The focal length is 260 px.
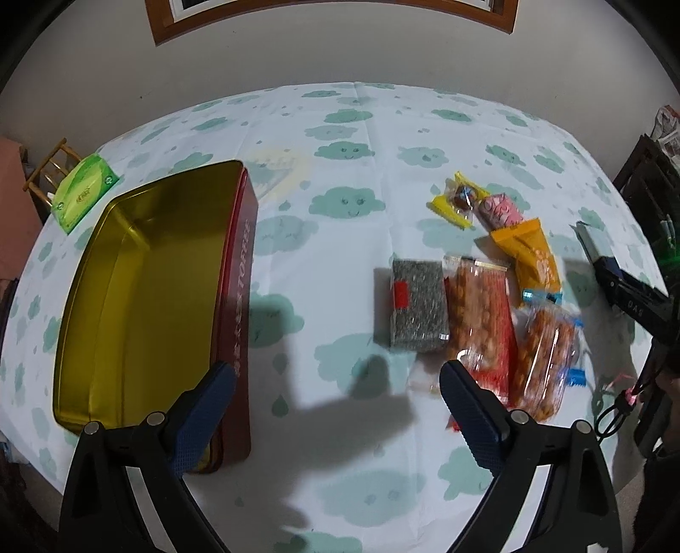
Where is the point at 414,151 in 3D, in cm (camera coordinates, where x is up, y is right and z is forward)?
(16.8, 9.2, 27.8)

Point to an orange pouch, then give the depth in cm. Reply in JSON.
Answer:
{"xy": [533, 259], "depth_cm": 17.0}

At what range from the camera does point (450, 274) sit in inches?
6.97

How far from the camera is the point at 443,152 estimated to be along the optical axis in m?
0.280

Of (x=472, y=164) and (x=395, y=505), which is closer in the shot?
(x=395, y=505)

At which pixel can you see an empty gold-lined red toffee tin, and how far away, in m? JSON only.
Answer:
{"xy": [140, 297], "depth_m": 0.197}

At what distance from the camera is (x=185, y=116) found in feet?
1.254

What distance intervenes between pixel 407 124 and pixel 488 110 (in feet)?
0.798

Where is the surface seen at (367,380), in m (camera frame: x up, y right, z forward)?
(-0.060, 0.019, 0.164)

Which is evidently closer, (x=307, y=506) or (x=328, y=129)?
(x=307, y=506)

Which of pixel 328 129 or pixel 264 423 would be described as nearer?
pixel 264 423

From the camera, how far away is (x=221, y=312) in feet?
0.440

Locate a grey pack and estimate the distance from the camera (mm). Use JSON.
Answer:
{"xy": [419, 312], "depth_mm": 157}

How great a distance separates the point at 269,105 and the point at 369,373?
0.441 m

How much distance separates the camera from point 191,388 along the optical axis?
0.162m

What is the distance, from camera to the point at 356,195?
240 millimetres

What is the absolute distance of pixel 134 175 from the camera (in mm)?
295

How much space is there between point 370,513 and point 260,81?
1.132 meters

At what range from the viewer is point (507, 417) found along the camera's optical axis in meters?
0.064

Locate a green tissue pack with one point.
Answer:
(83, 194)

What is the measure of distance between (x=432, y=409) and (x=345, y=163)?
9.85 inches
